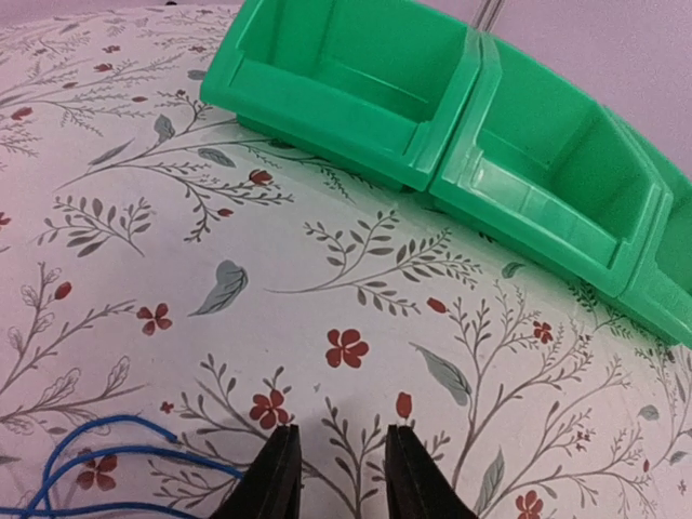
Is 10 cm more than the distance from the fingertips to the green three-part bin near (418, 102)? Yes or no? -> No
